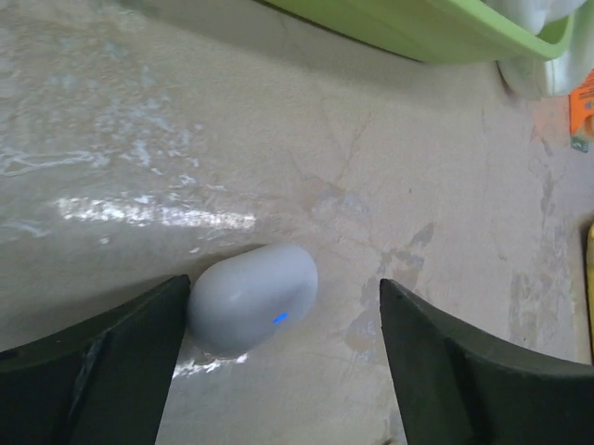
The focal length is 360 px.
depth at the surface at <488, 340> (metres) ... 0.084
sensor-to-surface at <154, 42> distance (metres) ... 0.149
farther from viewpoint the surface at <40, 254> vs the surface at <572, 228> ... surface at <572, 228>
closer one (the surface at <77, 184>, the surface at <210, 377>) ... surface at <77, 184>
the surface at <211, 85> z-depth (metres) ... 0.164
